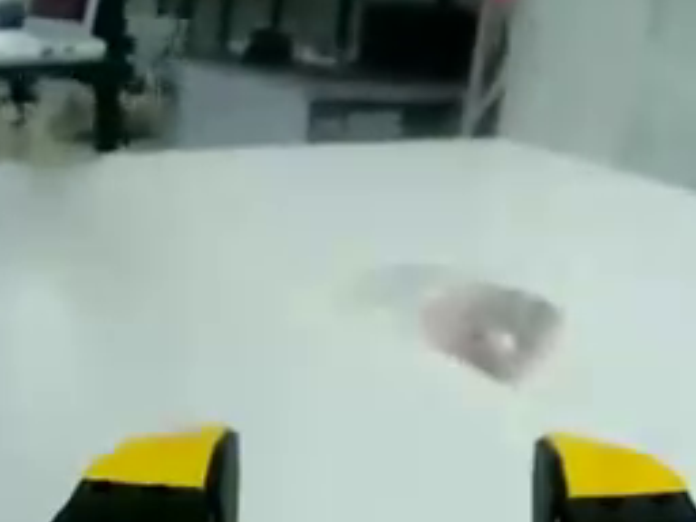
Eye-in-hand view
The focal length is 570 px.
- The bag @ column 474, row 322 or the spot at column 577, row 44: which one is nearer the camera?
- Closer: the bag @ column 474, row 322
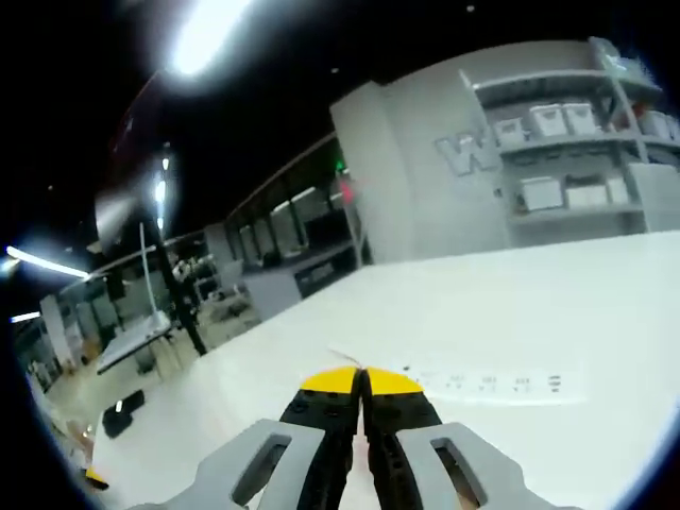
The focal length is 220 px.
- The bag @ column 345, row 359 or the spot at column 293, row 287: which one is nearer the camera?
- Closer: the bag @ column 345, row 359
